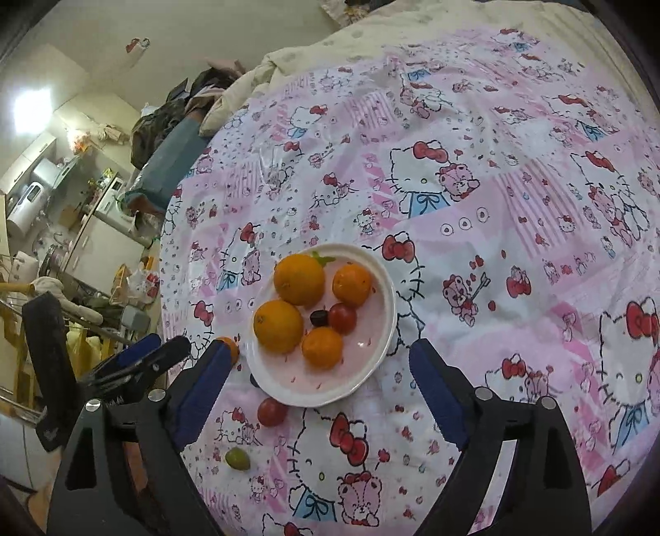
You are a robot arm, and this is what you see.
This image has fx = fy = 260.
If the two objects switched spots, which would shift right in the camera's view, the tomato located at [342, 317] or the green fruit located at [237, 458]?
the green fruit
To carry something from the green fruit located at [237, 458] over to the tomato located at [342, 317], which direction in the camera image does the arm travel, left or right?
right
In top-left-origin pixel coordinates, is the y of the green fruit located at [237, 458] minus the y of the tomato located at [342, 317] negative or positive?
positive
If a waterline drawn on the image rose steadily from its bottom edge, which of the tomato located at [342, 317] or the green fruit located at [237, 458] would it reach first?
the green fruit
